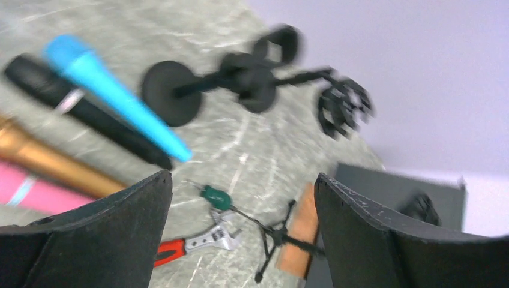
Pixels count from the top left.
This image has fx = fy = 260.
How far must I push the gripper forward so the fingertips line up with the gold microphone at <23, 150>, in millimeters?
95 mm.
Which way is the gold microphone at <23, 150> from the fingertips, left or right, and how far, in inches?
Left: 10.0 in.
